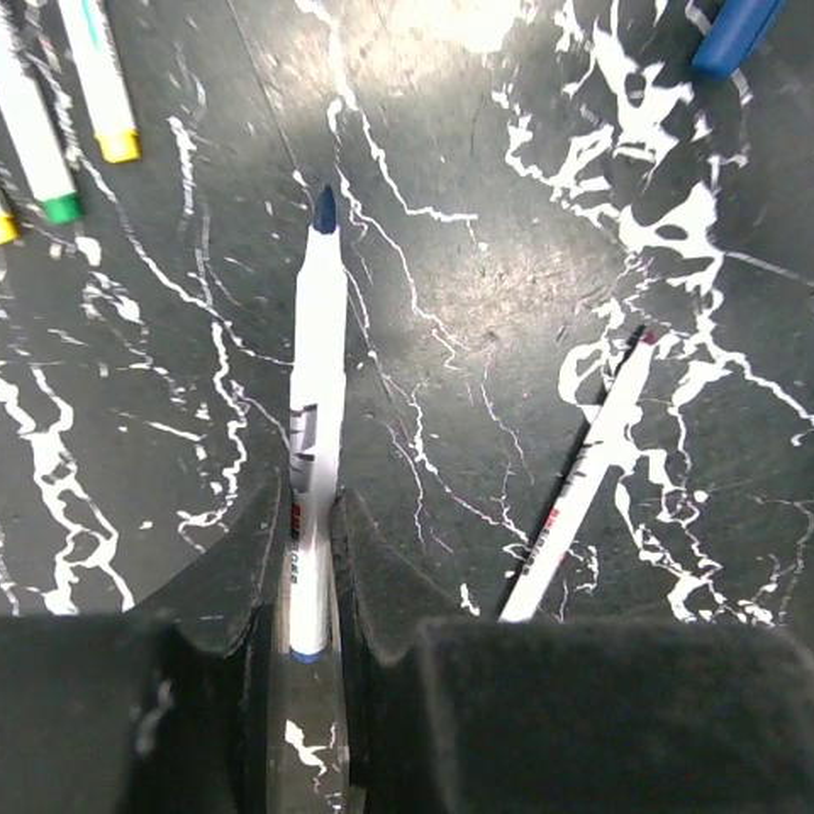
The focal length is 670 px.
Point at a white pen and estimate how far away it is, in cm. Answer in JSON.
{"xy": [63, 194], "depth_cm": 19.4}
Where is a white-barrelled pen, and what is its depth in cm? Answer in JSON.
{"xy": [323, 280], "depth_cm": 10.7}
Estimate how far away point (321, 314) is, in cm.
11.1
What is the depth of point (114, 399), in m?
0.228
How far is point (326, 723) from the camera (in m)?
0.285
